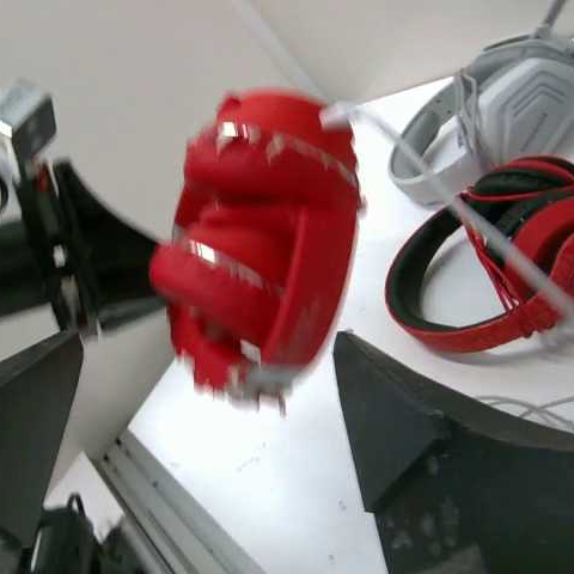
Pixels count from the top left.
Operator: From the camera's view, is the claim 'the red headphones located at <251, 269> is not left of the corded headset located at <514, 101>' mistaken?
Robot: Yes.
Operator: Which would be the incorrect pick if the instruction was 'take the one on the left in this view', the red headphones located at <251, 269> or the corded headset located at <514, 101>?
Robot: The corded headset.
